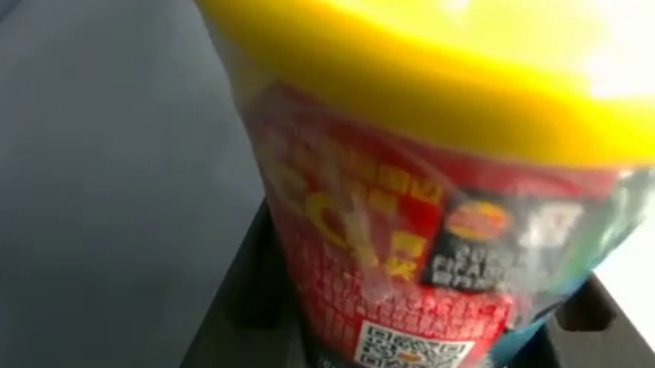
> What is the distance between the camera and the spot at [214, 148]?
27.2 cm
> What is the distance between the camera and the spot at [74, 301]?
22.4 cm
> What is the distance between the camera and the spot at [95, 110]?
28.1 cm
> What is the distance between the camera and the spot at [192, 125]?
28.0 cm
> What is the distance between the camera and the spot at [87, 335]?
21.7 cm
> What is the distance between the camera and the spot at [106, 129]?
27.4 cm
